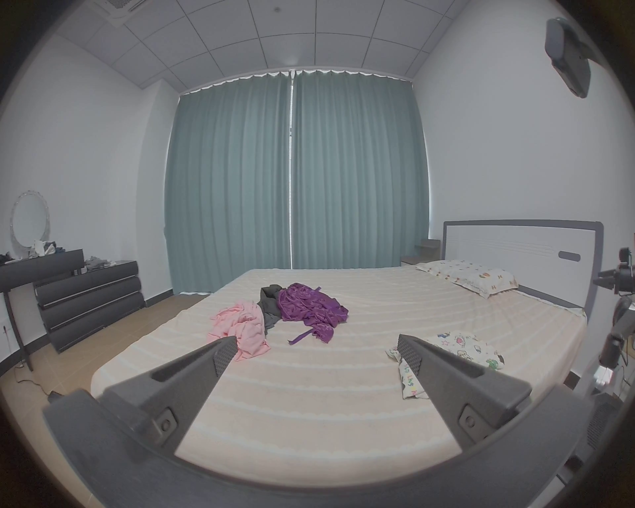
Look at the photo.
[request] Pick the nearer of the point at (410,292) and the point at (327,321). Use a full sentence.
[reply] In this photo, of the point at (410,292) and the point at (327,321), the one closer to the camera is the point at (327,321).
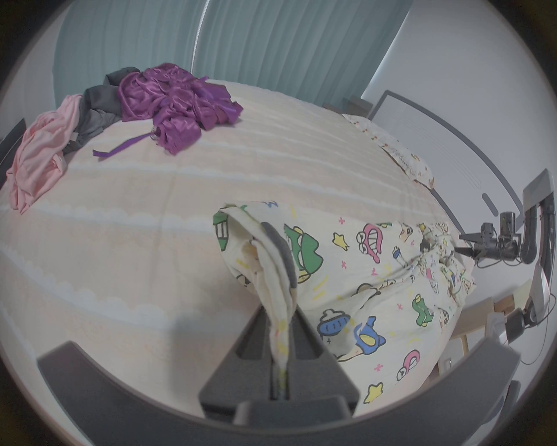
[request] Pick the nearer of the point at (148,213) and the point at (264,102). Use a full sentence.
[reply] In this photo, of the point at (148,213) and the point at (264,102), the one closer to the camera is the point at (148,213).
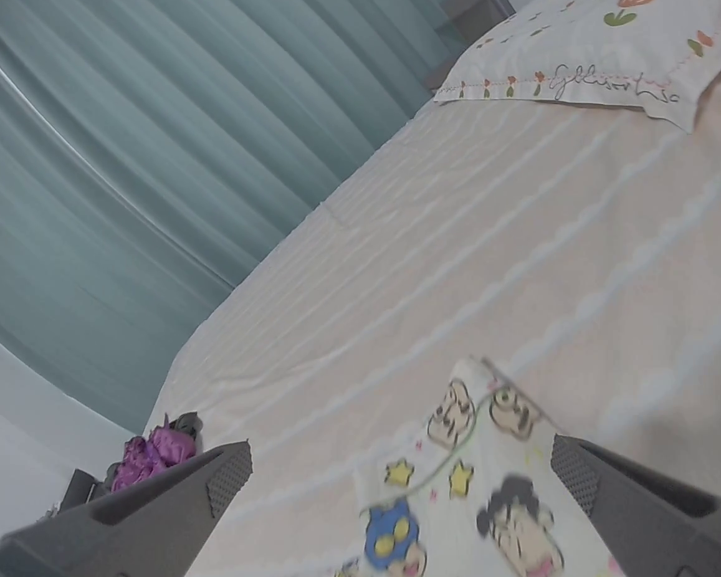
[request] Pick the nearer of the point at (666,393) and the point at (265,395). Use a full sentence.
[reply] In this photo, of the point at (666,393) and the point at (265,395), the one closer to the camera is the point at (666,393).
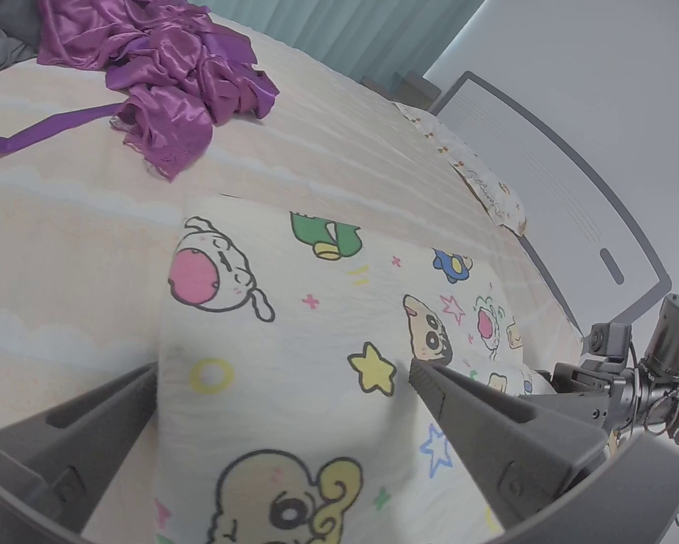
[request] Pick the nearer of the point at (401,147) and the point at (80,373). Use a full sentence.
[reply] In this photo, of the point at (401,147) and the point at (80,373), the one closer to the camera is the point at (80,373).
